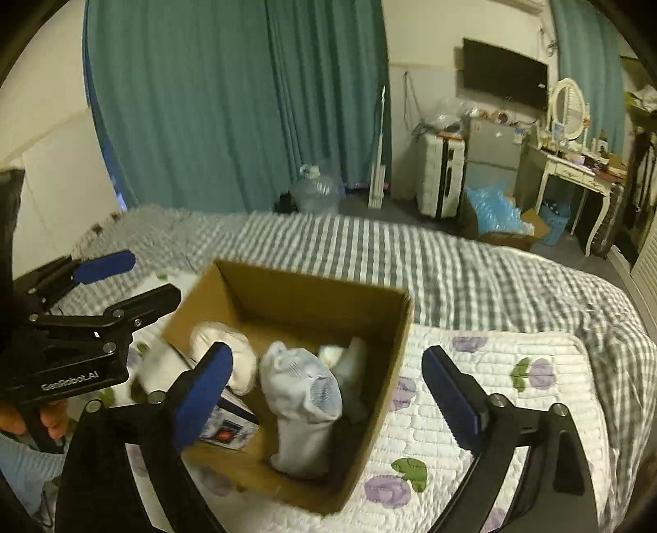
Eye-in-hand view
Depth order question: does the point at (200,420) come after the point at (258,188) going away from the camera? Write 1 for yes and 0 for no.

0

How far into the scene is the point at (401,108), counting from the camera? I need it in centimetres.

156 cm

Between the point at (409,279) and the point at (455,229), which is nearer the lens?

the point at (409,279)

